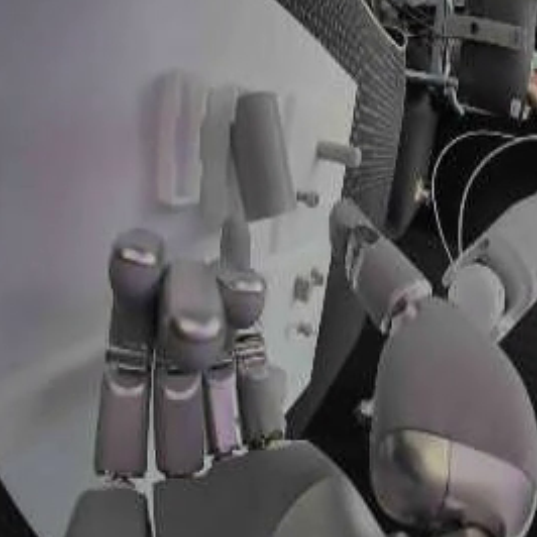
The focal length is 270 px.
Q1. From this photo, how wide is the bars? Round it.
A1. Probably around 0.03 m.

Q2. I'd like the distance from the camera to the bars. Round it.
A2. The camera is 0.15 m from the bars.

